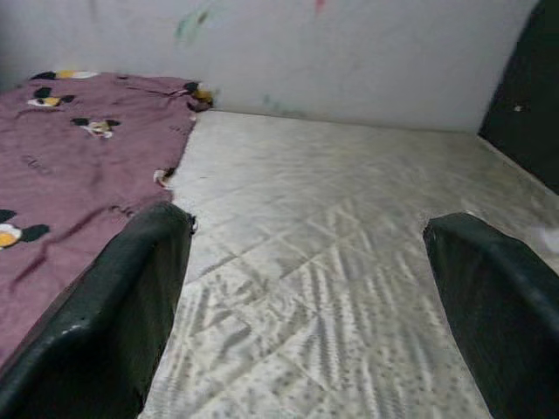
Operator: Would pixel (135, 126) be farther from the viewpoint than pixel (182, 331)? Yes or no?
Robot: Yes
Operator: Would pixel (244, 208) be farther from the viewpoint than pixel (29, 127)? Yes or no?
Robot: No
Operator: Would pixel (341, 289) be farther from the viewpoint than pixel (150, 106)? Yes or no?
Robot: No
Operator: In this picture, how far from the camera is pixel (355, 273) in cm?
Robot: 67.5 centimetres
